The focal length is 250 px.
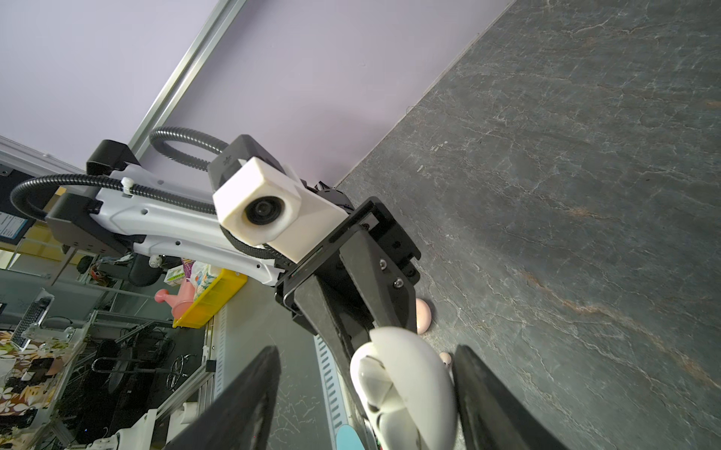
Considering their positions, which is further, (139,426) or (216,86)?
(139,426)

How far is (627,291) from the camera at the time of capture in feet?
0.874

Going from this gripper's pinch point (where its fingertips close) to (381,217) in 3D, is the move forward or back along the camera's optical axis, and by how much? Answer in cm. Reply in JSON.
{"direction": "forward", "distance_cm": 7.9}

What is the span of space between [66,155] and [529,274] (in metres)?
0.860

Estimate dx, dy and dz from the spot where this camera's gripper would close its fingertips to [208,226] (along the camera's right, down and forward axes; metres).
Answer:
(-0.176, -0.042, 0.193)

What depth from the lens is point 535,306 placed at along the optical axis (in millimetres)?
310

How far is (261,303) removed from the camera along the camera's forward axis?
2.199 feet

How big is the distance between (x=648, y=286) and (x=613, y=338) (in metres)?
0.061

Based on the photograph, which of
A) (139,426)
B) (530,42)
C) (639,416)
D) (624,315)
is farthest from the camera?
(139,426)

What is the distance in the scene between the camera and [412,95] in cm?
64.1

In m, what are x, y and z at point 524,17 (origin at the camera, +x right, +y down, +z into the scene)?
(0.321, -0.373, 0.501)

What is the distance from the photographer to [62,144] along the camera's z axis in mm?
500

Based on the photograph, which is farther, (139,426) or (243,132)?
(139,426)

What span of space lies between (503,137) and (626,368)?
0.321m

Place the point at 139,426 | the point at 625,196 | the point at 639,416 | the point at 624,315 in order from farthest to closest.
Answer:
the point at 139,426
the point at 625,196
the point at 624,315
the point at 639,416

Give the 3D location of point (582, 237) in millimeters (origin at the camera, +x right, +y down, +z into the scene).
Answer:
(268, 21, 308)

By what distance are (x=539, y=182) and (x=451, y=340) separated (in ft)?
0.807

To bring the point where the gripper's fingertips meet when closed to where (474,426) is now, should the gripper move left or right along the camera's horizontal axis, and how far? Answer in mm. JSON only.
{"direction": "right", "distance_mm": 34}

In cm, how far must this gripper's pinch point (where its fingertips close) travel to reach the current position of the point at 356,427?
38.5

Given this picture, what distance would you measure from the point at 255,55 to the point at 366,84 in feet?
0.789

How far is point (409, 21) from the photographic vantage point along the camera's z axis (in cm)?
54.8

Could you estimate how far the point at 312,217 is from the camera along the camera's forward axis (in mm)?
162

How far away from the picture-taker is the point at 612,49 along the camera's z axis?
37.1 centimetres

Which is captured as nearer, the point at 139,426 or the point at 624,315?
the point at 624,315

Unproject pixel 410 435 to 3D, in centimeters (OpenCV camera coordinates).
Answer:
(1.7, 7.0, 8.8)

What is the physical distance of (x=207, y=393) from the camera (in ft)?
2.179

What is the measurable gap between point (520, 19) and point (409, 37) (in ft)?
0.717
